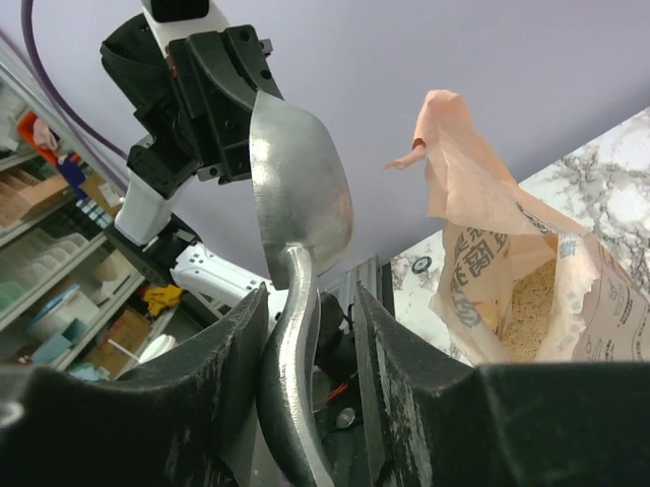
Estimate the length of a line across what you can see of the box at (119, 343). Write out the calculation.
Actual size ≈ 37.8 cm
Opposite edges: (100, 368), (142, 315)
Size in pixels = sqrt((142 - 100)^2 + (368 - 315)^2) = 68 px
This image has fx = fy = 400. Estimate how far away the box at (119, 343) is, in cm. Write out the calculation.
Distance from the camera = focal length * actual size / size in pixels = 400 * 37.8 / 68 = 222.4 cm
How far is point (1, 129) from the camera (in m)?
2.092
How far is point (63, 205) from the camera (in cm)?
250.8
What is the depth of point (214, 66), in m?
0.262
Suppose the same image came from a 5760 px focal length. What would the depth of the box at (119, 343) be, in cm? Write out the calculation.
Distance from the camera = focal length * actual size / size in pixels = 5760 * 37.8 / 68 = 3201.9 cm
